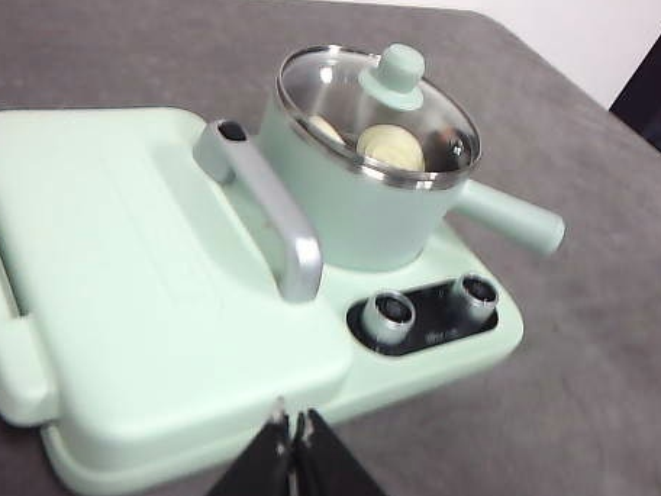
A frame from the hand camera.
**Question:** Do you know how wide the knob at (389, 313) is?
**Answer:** That'd be about 3.7 cm.

